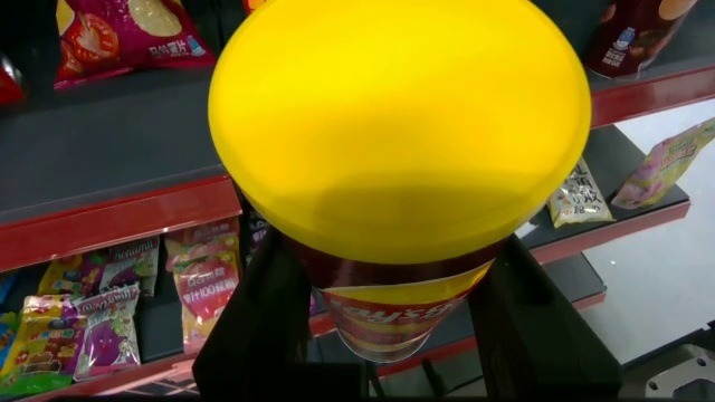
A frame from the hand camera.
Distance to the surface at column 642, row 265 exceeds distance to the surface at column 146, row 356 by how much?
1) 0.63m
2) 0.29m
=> 1
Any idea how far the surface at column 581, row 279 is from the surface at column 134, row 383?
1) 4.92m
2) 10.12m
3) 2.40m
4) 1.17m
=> 4
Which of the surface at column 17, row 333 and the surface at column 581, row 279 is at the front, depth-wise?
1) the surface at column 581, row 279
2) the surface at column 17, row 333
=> 2
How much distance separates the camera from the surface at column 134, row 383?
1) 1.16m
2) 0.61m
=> 2
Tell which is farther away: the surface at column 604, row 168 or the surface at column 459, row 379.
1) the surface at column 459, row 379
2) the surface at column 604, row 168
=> 1
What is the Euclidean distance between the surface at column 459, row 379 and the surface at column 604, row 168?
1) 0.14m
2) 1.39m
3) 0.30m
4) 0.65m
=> 4
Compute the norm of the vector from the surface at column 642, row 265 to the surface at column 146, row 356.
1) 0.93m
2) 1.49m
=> 2
